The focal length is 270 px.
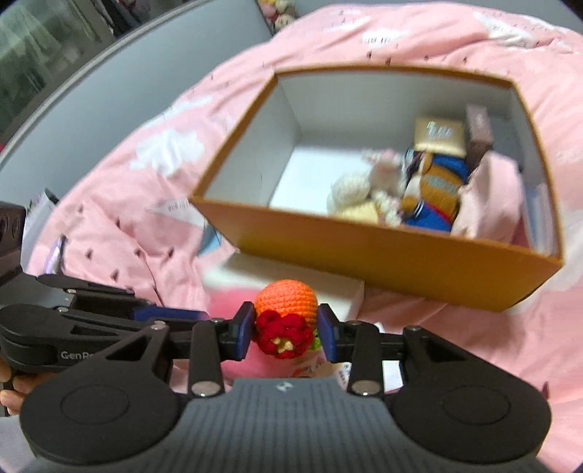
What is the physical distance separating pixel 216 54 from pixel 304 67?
1689mm

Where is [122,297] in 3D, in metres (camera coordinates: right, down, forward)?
(-0.122, 0.039, 0.174)

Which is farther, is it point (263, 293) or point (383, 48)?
point (383, 48)

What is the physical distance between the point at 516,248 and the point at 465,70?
21.2cm

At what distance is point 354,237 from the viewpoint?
17.9 centimetres

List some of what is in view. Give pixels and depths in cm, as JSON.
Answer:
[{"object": "quilt", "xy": [120, 226], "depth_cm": 32.3}, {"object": "crocheted toy", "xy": [286, 317], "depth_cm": 12.8}, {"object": "box", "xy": [383, 251], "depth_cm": 18.1}]

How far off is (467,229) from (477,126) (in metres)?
0.115

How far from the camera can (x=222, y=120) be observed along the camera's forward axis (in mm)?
391

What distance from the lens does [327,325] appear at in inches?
4.19

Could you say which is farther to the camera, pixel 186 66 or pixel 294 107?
pixel 186 66

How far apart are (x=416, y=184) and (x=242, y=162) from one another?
0.184 m

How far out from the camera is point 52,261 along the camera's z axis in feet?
0.940

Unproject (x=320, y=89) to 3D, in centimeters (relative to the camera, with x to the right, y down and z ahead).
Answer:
(4.4, -20.1, 30.9)

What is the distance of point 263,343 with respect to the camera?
12.6cm

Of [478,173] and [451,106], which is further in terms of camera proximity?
[451,106]

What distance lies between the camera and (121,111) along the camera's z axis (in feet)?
3.732

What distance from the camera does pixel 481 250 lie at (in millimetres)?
133

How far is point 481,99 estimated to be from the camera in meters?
0.215
